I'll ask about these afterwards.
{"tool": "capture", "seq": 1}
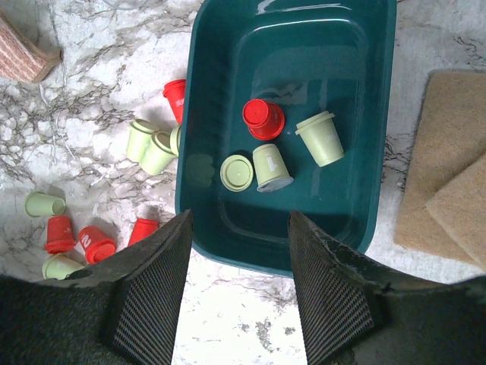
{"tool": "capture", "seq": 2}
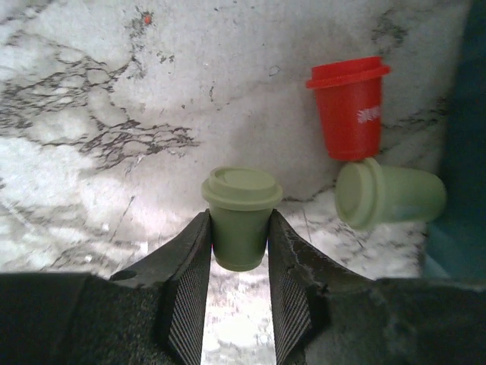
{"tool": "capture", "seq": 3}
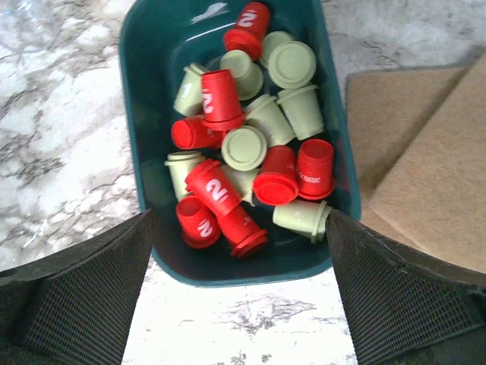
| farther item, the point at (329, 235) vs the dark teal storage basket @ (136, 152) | dark teal storage basket @ (136, 152) |
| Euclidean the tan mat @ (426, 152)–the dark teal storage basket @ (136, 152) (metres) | 0.225 |
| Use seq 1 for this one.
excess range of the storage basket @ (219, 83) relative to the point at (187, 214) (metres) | 0.161 |
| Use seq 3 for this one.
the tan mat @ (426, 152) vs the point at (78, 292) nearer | point at (78, 292) |
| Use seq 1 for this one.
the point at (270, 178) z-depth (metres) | 0.264 |
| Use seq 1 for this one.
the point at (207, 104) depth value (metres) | 0.286 |
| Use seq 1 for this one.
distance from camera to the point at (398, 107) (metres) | 0.260 |
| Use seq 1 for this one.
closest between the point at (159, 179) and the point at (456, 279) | point at (456, 279) |
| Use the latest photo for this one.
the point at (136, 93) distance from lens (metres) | 0.248 |
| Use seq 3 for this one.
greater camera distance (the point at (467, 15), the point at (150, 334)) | point at (150, 334) |
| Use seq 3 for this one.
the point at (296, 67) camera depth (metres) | 0.230 |
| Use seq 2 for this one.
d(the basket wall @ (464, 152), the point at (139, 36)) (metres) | 0.169 |
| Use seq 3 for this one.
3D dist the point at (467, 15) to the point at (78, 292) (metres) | 0.325 |
